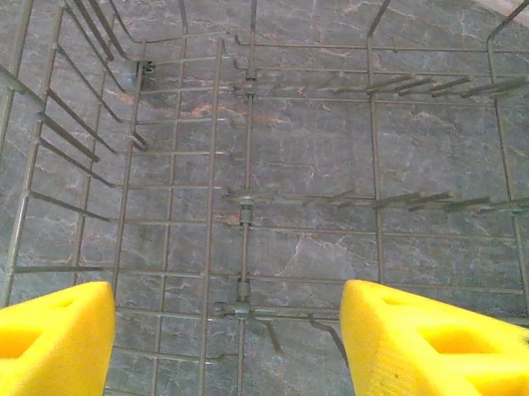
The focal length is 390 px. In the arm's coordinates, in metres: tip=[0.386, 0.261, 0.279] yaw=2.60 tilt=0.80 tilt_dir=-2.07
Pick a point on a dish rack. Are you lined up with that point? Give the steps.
Dish rack: at (245, 206)
Going straight down, the gripper lands at: (240, 293)
Gap right in the picture ≈ 0.005 m
Gap up in the picture ≈ 0.072 m
Picture right, in the arm's axes = (cos(yaw), sin(yaw)) = (cos(2.60), sin(2.60)) = (-0.857, 0.516)
Picture up, in the arm's axes = (-sin(yaw), cos(yaw)) = (-0.516, -0.857)
Move = gap right × picture right + gap up × picture up = 0.005 × (-0.857, 0.516) + 0.072 × (-0.516, -0.857) = (-0.041, -0.059) m
Target = tip + move = (0.386, 0.261) + (-0.041, -0.059) = (0.345, 0.202) m
Distance to move = √((-0.041)² + (-0.059)²) = 0.072 m
Lined up (within 0.02 m)? 0.072 ≥ 0.02, so no
